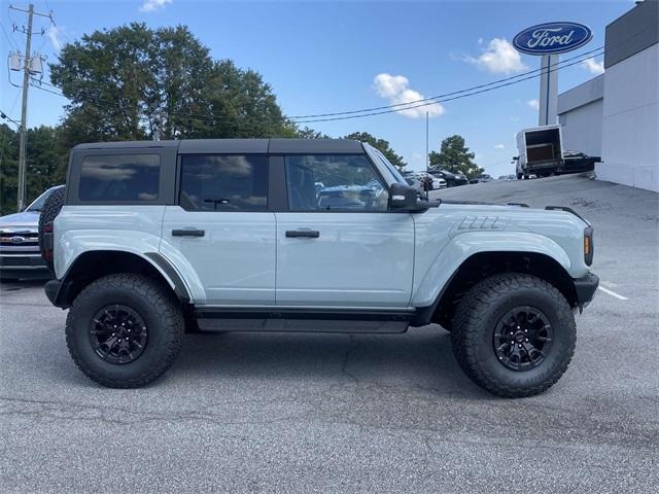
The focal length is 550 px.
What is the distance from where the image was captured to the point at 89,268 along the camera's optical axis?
4.68 m

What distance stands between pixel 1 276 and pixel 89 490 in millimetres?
7143

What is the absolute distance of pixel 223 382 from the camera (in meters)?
4.72

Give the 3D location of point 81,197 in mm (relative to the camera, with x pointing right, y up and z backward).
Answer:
(-2060, 416, -4590)

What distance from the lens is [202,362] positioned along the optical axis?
5266mm

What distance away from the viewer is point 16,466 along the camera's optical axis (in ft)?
10.9

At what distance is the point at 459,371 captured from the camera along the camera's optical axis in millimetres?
5012

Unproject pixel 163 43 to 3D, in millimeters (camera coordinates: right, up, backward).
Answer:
(-11804, 14435, -39156)

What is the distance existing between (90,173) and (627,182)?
2311 centimetres

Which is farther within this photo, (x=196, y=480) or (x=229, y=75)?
(x=229, y=75)

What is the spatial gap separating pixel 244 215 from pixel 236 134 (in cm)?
3528

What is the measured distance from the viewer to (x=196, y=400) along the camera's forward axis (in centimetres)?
432

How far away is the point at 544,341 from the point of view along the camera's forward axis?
428 cm

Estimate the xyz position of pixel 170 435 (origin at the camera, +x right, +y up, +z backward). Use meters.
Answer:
(-1.07, -1.27, -3.71)

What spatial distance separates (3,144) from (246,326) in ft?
209

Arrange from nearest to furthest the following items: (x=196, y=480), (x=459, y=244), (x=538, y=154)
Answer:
(x=196, y=480) → (x=459, y=244) → (x=538, y=154)

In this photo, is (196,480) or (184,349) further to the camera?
(184,349)

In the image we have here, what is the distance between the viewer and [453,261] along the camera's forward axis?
4289mm

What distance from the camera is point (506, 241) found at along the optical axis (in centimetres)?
423

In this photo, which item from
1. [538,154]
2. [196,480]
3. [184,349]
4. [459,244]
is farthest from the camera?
[538,154]

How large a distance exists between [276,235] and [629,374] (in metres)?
3.32

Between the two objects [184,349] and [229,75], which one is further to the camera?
[229,75]

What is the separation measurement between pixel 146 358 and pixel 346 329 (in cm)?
163
